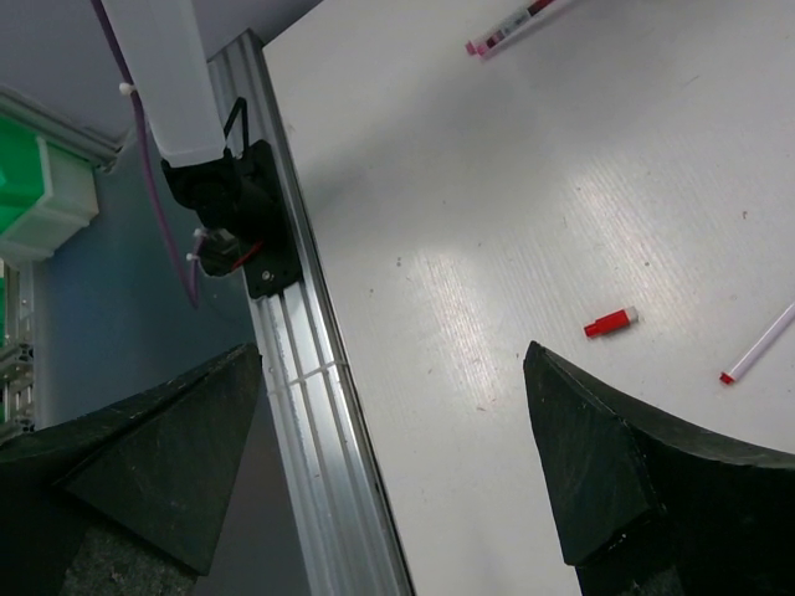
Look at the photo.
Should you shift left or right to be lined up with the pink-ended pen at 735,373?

right

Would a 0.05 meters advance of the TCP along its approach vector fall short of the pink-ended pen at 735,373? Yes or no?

Yes.

